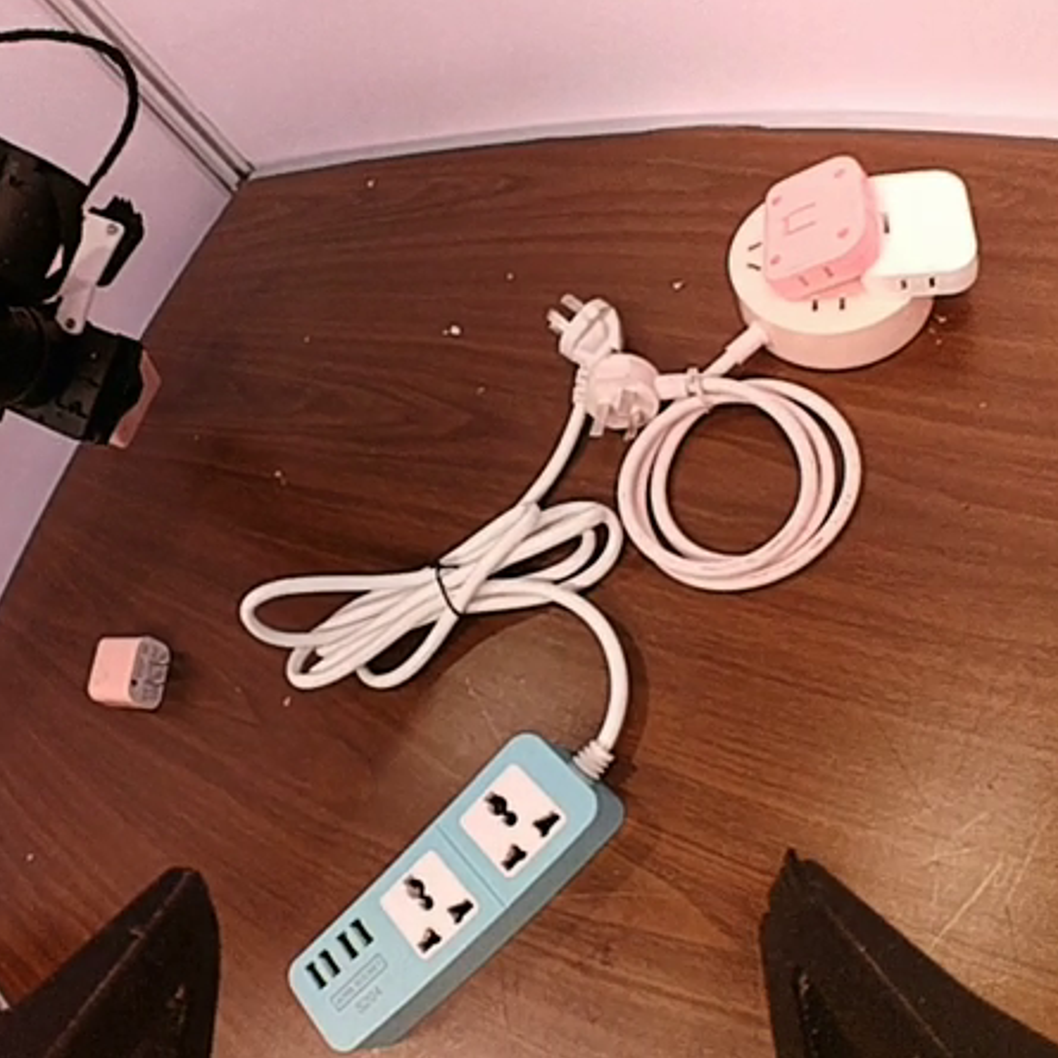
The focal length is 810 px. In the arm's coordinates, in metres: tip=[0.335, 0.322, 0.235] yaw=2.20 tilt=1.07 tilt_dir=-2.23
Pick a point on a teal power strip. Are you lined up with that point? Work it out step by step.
Teal power strip: at (531, 819)
Spot straight below the gripper: (767, 928)
Error right in the picture ≈ -0.080 m
Error up in the picture ≈ 0.050 m
Picture right, in the arm's axes = (cos(yaw), sin(yaw)) = (cos(2.20), sin(2.20)) = (-0.589, 0.808)
Picture up, in the arm's axes = (-sin(yaw), cos(yaw)) = (-0.808, -0.589)
Move = error right × picture right + error up × picture up = -0.080 × (-0.589, 0.808) + 0.050 × (-0.808, -0.589) = (0.007, -0.094) m
New position = tip + move = (0.335, 0.322) + (0.007, -0.094) = (0.342, 0.228) m
Distance to move = √(0.007² + (-0.094)²) = 0.094 m
Lined up (within 0.02 m)? 0.094 ≥ 0.02, so no
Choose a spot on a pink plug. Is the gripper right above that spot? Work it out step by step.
Pink plug: at (823, 224)
Spot straight below the gripper: (767, 928)
Error right in the picture ≈ 0.091 m
Error up in the picture ≈ 0.269 m
Picture right, in the arm's axes = (cos(yaw), sin(yaw)) = (cos(2.20), sin(2.20)) = (-0.589, 0.808)
Picture up, in the arm's axes = (-sin(yaw), cos(yaw)) = (-0.808, -0.589)
Move = error right × picture right + error up × picture up = 0.091 × (-0.589, 0.808) + 0.269 × (-0.808, -0.589) = (-0.271, -0.085) m
New position = tip + move = (0.335, 0.322) + (-0.271, -0.085) = (0.064, 0.237) m
Distance to move = √((-0.271)² + (-0.085)²) = 0.284 m
Lined up (within 0.02 m)? 0.284 ≥ 0.02, so no
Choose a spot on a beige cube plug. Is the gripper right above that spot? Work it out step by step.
Beige cube plug: at (129, 669)
Spot straight below the gripper: (767, 928)
Error right in the picture ≈ -0.334 m
Error up in the picture ≈ 0.153 m
Picture right, in the arm's axes = (cos(yaw), sin(yaw)) = (cos(2.20), sin(2.20)) = (-0.589, 0.808)
Picture up, in the arm's axes = (-sin(yaw), cos(yaw)) = (-0.808, -0.589)
Move = error right × picture right + error up × picture up = -0.334 × (-0.589, 0.808) + 0.153 × (-0.808, -0.589) = (0.073, -0.360) m
New position = tip + move = (0.335, 0.322) + (0.073, -0.360) = (0.408, -0.038) m
Distance to move = √(0.073² + (-0.360)²) = 0.367 m
Lined up (within 0.02 m)? 0.367 ≥ 0.02, so no
